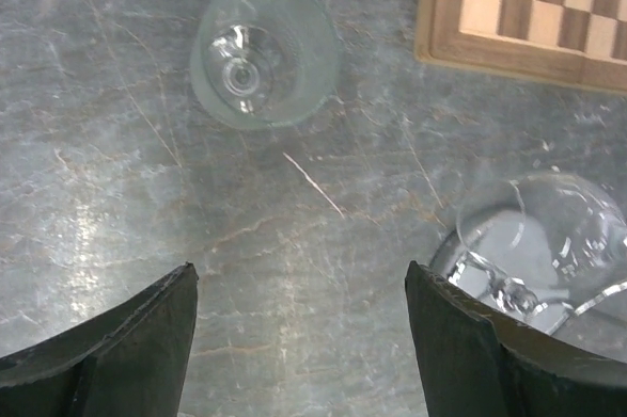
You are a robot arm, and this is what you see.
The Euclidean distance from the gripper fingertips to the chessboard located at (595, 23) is 37.2 centimeters.
